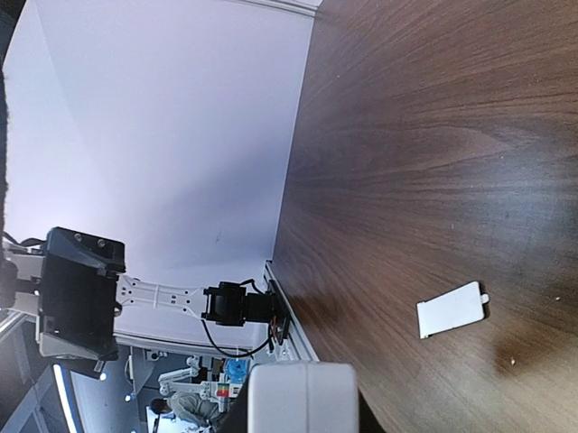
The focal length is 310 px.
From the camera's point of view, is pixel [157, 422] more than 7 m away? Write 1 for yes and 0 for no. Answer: 0
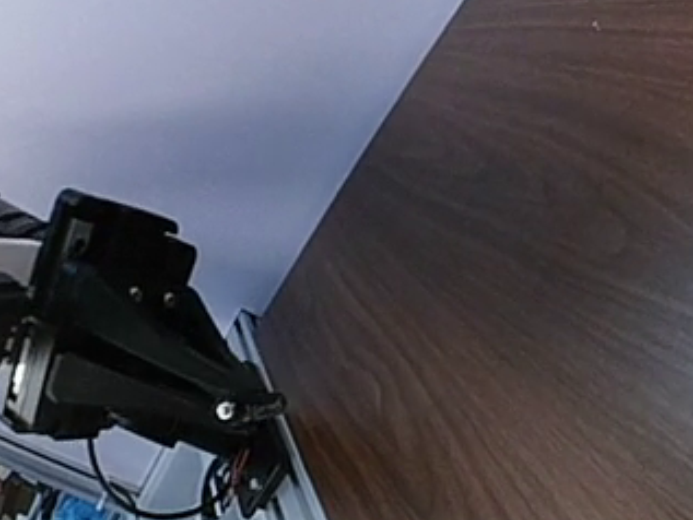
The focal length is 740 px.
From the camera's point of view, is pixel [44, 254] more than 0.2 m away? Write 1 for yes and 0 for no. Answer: 1
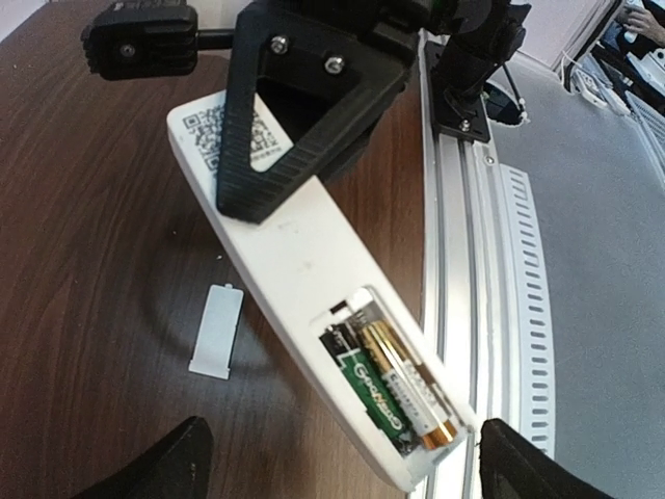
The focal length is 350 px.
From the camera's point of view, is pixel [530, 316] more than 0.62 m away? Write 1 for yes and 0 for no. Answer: 0
